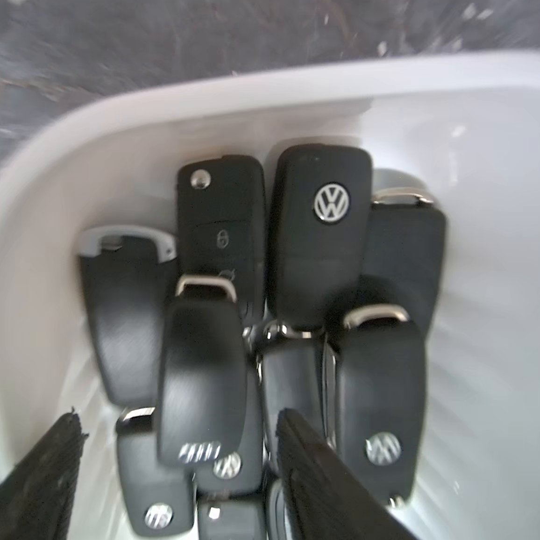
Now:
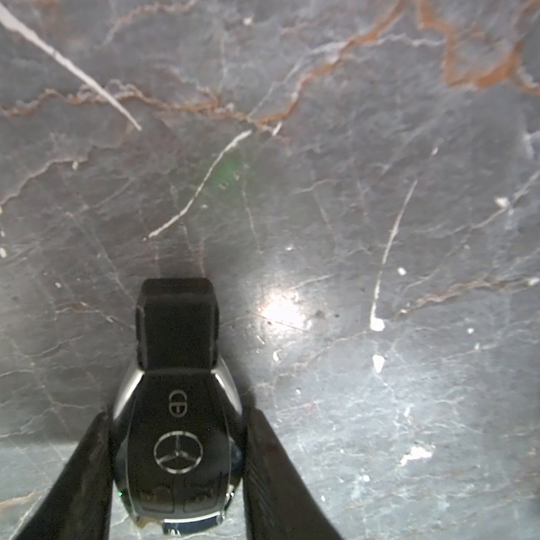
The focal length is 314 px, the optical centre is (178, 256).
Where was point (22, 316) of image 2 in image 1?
out of view
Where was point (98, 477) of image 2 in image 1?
on the gripper
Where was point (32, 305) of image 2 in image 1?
out of view
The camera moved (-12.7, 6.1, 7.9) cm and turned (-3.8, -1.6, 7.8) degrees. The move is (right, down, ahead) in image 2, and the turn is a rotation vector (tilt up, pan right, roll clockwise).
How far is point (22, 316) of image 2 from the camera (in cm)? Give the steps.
Match in image 1: out of view, so can't triangulate
Depth by eye ≈ 8.2 cm
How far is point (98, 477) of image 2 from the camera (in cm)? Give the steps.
Match in image 1: it moves with the camera, so can't triangulate
Depth by eye ≈ 8.0 cm
